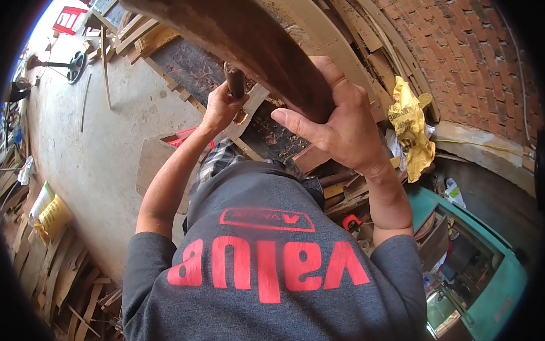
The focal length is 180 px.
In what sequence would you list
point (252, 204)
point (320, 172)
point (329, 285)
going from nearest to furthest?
point (329, 285) → point (252, 204) → point (320, 172)

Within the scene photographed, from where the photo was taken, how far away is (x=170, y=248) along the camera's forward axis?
0.720 ft

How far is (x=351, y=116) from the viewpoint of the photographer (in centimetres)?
14.4

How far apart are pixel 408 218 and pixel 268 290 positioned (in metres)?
0.256

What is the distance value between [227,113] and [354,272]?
13.20 inches

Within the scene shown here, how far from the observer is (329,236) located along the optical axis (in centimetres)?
20.2

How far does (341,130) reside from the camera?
6.12 inches

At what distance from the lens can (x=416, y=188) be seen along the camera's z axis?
1.317m

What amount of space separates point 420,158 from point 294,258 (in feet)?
4.806

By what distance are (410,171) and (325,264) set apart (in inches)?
53.04

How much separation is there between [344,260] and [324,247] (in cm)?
2.9

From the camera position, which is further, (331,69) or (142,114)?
(142,114)

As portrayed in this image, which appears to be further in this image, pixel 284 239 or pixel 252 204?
pixel 252 204

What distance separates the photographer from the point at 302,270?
0.168m

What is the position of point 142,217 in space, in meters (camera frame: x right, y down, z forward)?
(-0.229, 0.081, 0.249)

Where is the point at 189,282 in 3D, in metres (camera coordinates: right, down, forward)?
(-0.085, 0.113, 0.144)

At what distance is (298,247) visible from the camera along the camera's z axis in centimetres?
18.8

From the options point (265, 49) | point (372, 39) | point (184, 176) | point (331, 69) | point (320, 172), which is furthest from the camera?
point (372, 39)

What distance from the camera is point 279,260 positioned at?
0.173 metres

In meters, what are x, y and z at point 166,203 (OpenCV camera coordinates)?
(-0.190, 0.058, 0.280)

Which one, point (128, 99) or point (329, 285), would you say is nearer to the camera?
point (329, 285)

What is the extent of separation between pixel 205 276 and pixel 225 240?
0.044 meters

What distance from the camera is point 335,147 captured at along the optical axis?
0.161 metres
